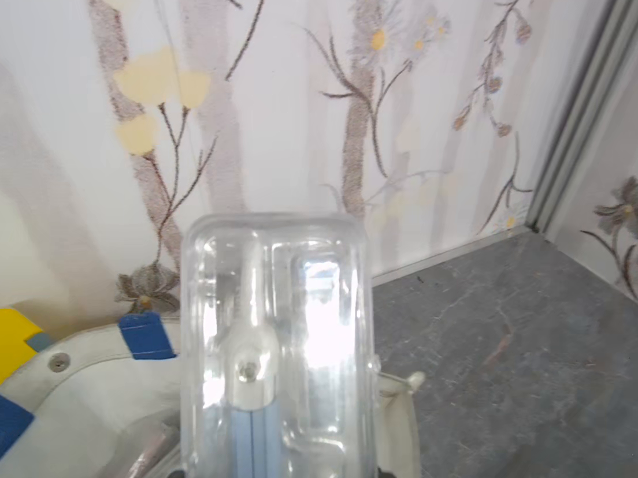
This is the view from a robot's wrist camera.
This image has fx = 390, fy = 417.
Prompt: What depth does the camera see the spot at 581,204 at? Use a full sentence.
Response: From the lens, the spot at 581,204 is about 696 mm away.

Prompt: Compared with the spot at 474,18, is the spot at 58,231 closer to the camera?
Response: Yes

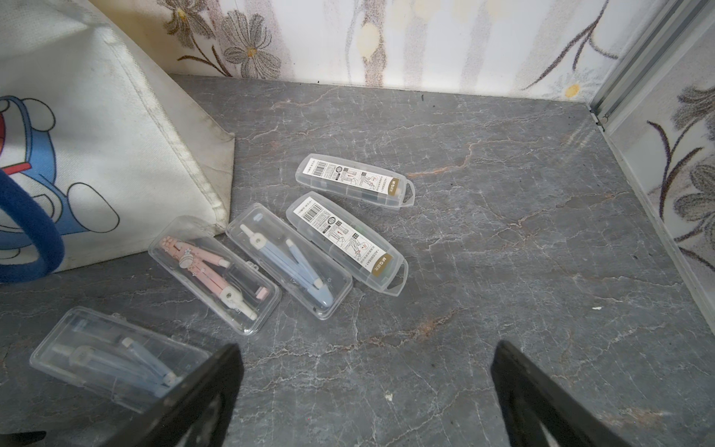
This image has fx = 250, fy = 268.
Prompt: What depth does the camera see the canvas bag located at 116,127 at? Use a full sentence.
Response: From the lens, the canvas bag located at 116,127 is about 198 mm away.

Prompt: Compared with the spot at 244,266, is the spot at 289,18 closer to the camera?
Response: No

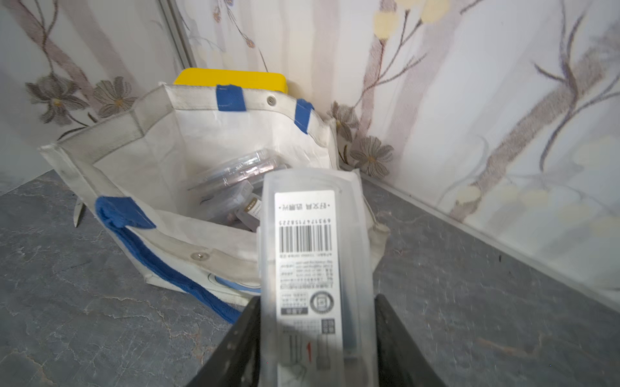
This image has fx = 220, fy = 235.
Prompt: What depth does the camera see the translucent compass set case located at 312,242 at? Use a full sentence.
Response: From the lens, the translucent compass set case located at 312,242 is about 76 mm away.

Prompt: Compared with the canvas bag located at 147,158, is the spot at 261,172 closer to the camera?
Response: No

